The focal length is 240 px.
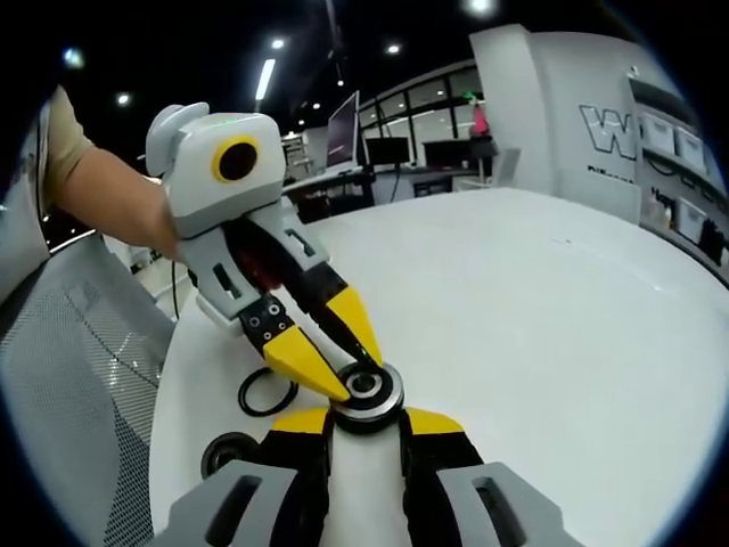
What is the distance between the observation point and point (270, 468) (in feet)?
0.174

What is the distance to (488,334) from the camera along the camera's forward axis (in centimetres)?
16.7

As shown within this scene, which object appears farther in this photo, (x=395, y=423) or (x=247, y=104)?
(x=247, y=104)

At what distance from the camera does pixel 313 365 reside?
0.361 feet

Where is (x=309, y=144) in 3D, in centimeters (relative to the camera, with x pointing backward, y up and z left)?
(-400.9, 284.2, 114.0)

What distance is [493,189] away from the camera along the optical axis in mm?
824

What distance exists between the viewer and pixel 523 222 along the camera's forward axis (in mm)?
408

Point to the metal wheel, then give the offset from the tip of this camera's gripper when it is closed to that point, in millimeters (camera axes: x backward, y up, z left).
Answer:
(367, 392), offset (8, 8, 4)

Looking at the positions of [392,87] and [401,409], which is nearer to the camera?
[401,409]

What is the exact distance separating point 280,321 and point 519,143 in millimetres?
2187

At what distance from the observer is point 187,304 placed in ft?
0.920

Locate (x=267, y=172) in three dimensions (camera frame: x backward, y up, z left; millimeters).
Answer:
(-120, 68, 58)

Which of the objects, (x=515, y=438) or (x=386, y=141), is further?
(x=386, y=141)

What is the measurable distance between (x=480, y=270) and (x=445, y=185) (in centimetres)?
197.4

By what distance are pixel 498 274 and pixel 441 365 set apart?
15.2cm

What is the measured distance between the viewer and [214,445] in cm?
8.9

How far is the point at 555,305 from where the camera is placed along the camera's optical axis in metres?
0.179

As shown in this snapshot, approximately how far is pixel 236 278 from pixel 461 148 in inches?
113.82
